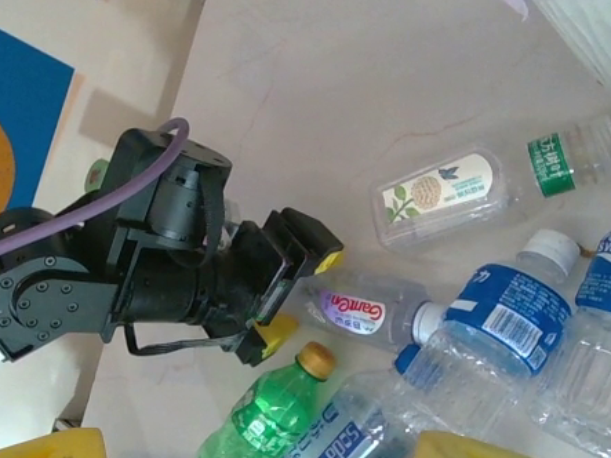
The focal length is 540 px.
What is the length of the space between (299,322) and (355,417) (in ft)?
0.46

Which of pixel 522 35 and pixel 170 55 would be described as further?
pixel 170 55

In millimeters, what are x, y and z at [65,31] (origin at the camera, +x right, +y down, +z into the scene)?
(-333, -275, 737)

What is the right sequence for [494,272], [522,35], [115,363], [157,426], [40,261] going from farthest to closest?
[115,363]
[157,426]
[522,35]
[494,272]
[40,261]

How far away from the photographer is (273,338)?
1.517ft

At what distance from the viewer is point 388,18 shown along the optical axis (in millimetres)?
560

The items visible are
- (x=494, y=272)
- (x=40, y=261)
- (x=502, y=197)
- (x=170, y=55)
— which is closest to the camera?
(x=40, y=261)

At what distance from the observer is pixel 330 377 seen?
465 millimetres

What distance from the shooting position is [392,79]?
531 millimetres

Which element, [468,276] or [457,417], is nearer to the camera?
[457,417]

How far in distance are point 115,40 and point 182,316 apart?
58.1 centimetres

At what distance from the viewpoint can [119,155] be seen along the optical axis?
12.69 inches

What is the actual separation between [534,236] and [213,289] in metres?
0.22

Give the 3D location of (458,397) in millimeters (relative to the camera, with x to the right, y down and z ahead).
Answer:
(98, 109, 351)

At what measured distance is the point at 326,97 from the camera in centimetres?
58.2

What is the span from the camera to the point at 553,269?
0.35 metres

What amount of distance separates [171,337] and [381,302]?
0.32 meters

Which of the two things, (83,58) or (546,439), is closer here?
(546,439)

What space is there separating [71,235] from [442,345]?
9.61 inches

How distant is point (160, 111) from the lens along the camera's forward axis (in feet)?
2.80

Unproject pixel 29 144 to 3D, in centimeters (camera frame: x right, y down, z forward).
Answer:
(-37.3, -11.5, 70.7)

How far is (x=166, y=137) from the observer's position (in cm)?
33.6

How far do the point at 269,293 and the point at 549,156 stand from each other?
20.3cm
